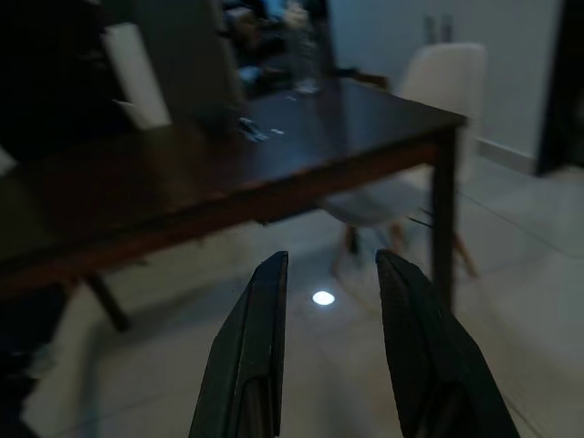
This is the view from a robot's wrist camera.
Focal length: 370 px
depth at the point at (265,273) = 9.2 cm
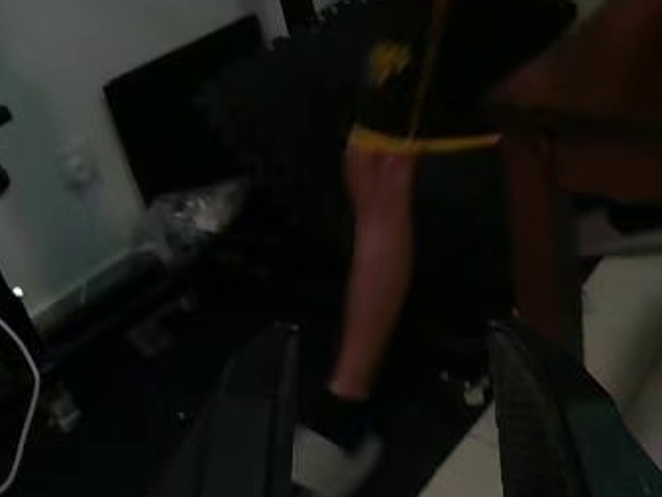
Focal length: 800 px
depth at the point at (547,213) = 57.5 cm
